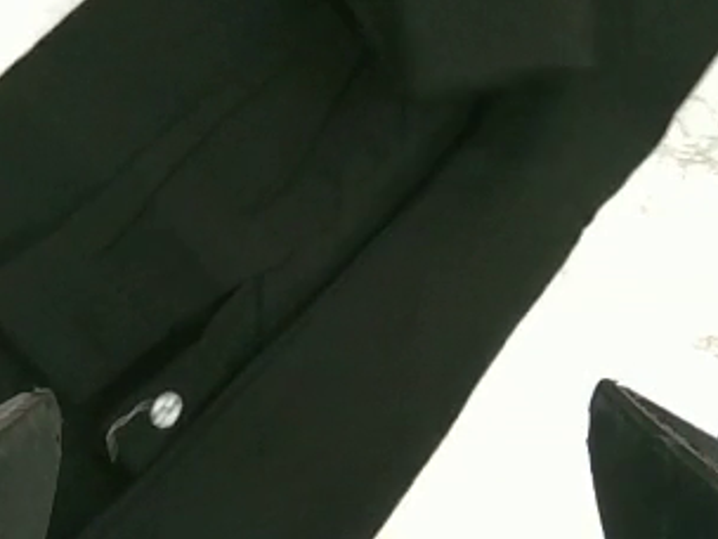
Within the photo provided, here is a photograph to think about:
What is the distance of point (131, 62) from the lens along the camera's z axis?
0.438 metres

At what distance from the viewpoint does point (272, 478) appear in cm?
39.1

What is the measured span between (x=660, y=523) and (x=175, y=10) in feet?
1.290

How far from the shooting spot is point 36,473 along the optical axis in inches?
5.29

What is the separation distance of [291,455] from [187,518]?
5.1 cm

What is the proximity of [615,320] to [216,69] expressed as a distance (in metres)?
0.234

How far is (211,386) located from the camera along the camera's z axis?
15.45 inches

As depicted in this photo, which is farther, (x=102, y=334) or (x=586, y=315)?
(x=586, y=315)

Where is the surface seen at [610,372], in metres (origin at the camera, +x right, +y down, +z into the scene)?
(0.124, 0.051, 0.461)

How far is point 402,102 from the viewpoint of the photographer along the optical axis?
0.468 m

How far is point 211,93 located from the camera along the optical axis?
444 mm

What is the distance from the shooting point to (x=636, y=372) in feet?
1.525

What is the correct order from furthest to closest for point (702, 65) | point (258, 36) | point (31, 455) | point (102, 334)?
point (702, 65), point (258, 36), point (102, 334), point (31, 455)

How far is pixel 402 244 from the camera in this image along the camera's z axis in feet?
1.435

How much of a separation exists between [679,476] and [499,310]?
33.8 centimetres

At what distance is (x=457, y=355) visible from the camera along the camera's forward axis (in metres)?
0.433

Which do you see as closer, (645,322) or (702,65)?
(645,322)

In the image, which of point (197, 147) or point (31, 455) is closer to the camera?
point (31, 455)

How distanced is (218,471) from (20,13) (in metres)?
0.241

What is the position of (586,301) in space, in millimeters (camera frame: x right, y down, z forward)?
(115, 16, 471)

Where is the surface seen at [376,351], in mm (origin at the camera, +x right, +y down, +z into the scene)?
(8, 37, 419)

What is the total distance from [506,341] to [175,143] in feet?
0.603

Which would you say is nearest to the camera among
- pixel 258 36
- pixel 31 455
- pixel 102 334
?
pixel 31 455
